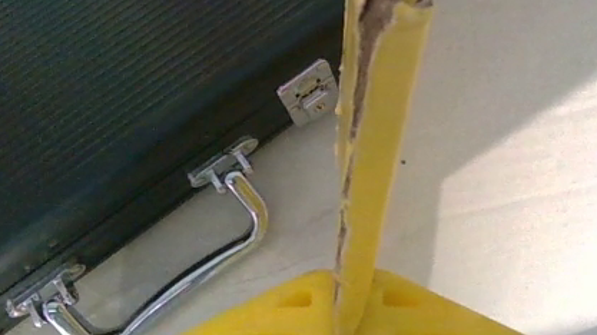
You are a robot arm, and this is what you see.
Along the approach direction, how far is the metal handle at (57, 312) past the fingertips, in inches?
around 4.2in
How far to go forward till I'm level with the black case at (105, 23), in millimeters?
around 177mm
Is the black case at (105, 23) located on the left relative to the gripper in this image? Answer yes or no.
yes
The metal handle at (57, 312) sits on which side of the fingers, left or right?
left
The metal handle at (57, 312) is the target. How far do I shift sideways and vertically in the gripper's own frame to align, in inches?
4.9in left; 4.7in down
